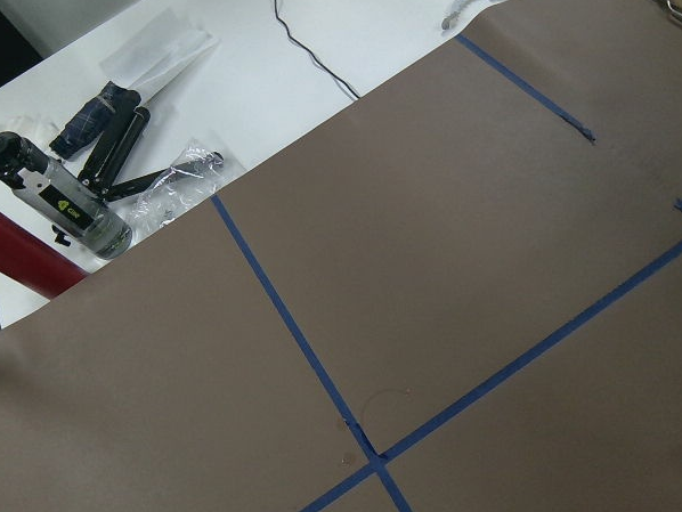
<question>Let me know how far beyond pixel <537, 75> pixel <213, 89> sits along the viewing direction. Give it in cm. Format: JSON</question>
<answer>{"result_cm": 28.6}</answer>
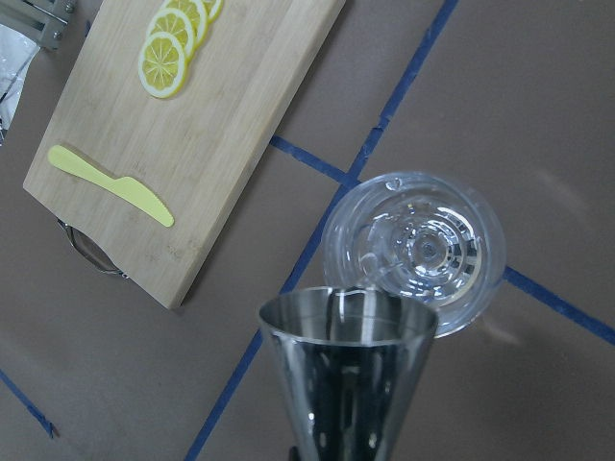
<question>Let me know how far beyond pixel <500, 211> pixel <317, 208> sits along the viewing direction. Give it in cm. Format: JSON</question>
<answer>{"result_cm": 5.2}</answer>
